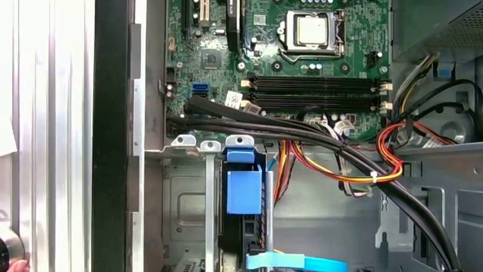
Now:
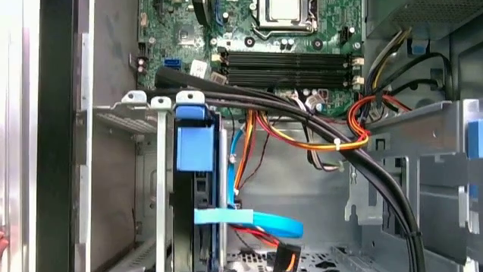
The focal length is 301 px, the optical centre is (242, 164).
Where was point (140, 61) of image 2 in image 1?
[169, 87]
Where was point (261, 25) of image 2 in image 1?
[289, 49]
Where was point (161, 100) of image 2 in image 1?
[210, 144]
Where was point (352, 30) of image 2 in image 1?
[380, 54]
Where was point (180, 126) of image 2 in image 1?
[230, 170]
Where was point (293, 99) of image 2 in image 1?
[324, 127]
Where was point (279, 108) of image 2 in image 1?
[313, 138]
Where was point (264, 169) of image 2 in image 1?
[290, 191]
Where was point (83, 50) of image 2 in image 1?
[135, 96]
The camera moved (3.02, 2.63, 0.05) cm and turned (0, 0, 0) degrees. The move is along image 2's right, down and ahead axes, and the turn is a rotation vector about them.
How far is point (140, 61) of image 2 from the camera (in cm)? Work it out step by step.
Match in image 1: (169, 87)
Lens distortion: small
Corrected for the turn = (169, 87) rotated by (0, 0, 0) degrees = (169, 87)
Shift in x = 169 - 140 = 29 px
Pixels from centre = 169 - 242 = -73 px
Depth = (focal length * move right - pixels from centre * move ahead) / shift = (301 * 3.02 - (-73) * 0.05) / 29 = (909.02 - (-3.65)) / 29 = 912.67 / 29 = 31.5 cm
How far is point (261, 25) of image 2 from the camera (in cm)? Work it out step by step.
Match in image 1: (289, 49)
Lens distortion: small
Corrected for the turn = (289, 49) rotated by (0, 0, 0) degrees = (289, 49)
Shift in x = 289 - 261 = 28 px
Pixels from centre = 289 - 242 = 47 px
Depth = (focal length * move right - pixels from centre * move ahead) / shift = (301 * 3.02 - 47 * 0.05) / 28 = (909.02 - 2.35) / 28 = 906.67 / 28 = 32.4 cm
